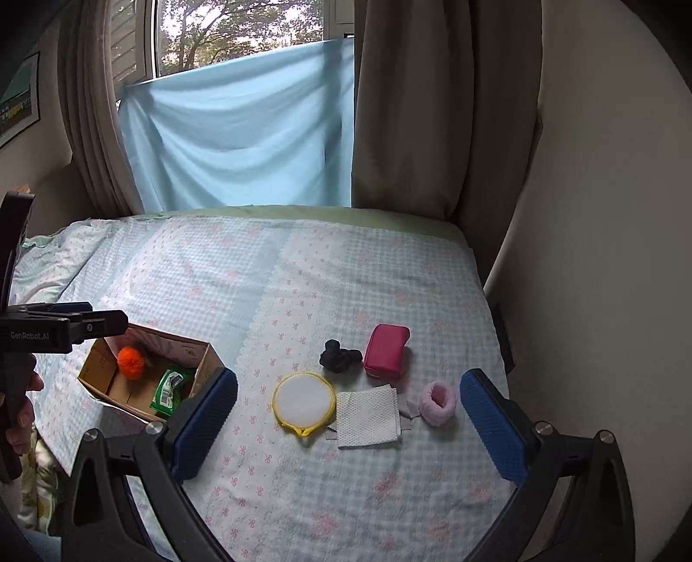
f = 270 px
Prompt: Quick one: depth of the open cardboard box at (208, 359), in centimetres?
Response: The camera sees the open cardboard box at (208, 359) at a depth of 39.8 centimetres.

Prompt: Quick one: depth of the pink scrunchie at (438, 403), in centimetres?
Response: The camera sees the pink scrunchie at (438, 403) at a depth of 40.2 centimetres.

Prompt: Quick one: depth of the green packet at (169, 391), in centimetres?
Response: The camera sees the green packet at (169, 391) at a depth of 38.7 centimetres.

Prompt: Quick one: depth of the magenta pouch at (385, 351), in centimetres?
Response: The camera sees the magenta pouch at (385, 351) at a depth of 45.8 centimetres.

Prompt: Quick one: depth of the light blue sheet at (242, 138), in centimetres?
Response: The camera sees the light blue sheet at (242, 138) at a depth of 93.1 centimetres.

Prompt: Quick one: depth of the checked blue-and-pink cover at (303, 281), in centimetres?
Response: The camera sees the checked blue-and-pink cover at (303, 281) at a depth of 64.1 centimetres.

